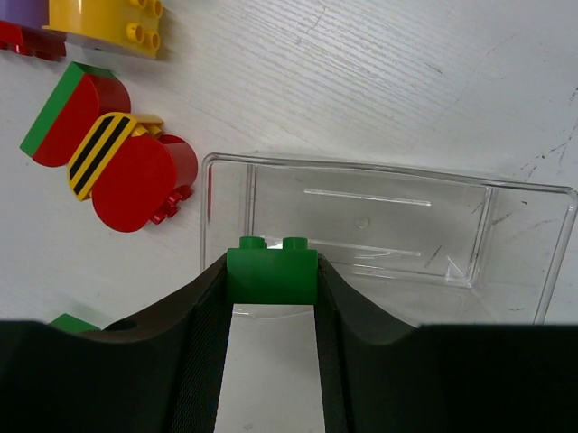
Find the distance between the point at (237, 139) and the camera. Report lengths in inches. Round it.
9

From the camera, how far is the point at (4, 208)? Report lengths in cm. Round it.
26

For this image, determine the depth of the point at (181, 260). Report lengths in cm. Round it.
25

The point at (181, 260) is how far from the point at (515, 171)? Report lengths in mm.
219

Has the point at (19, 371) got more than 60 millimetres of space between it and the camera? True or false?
False.

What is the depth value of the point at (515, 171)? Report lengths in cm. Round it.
20

